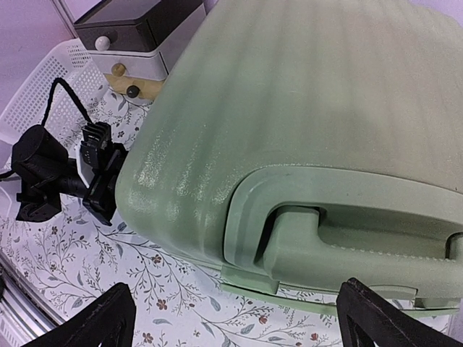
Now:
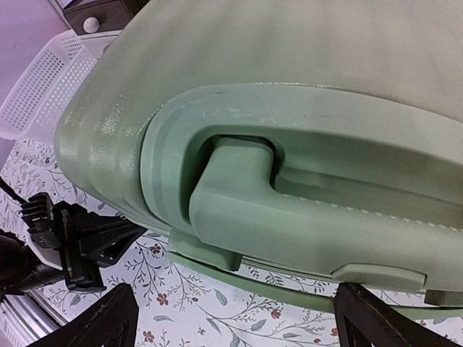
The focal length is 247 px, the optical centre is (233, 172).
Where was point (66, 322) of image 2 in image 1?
[64, 322]
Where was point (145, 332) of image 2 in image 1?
[145, 334]
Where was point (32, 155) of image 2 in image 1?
hidden
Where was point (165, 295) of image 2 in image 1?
[164, 300]
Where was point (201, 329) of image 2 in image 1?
[196, 331]
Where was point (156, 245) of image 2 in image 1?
[157, 255]
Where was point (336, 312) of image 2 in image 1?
on the gripper
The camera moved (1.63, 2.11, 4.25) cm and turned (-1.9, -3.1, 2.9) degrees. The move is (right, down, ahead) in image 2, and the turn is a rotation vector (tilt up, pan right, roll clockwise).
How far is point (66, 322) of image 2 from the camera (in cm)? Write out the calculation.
Match in image 1: (64, 322)
Lens distortion: too large to triangulate
Depth ≈ 30.2 cm
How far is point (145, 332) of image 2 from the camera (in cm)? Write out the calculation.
Match in image 1: (145, 334)
Lens distortion: too large to triangulate
Depth ≈ 28.3 cm
